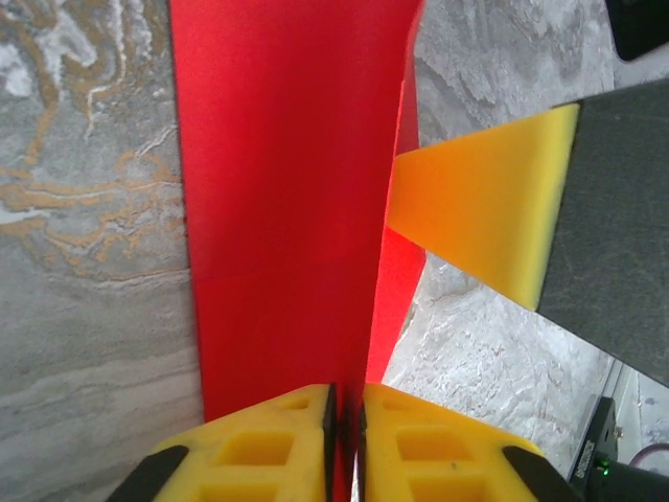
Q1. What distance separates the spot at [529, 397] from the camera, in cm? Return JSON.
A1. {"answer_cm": 24.2}

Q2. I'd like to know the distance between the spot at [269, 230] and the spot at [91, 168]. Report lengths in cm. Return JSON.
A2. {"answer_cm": 4.3}

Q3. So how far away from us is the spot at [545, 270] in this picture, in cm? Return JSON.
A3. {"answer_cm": 7.1}

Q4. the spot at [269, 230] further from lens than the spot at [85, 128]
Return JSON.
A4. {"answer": true}

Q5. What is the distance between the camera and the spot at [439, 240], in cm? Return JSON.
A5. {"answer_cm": 8.2}

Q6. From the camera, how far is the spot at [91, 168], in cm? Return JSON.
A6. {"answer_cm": 7.3}

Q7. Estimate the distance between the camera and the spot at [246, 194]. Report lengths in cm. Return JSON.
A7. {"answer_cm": 10.0}

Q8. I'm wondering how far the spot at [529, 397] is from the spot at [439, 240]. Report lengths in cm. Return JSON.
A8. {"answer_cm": 20.6}

